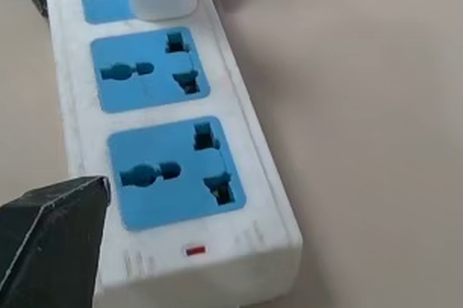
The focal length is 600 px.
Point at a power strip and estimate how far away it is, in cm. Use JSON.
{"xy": [200, 240], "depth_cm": 15.7}
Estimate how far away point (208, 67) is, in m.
0.20
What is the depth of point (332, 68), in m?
0.24
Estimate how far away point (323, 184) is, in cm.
20.7
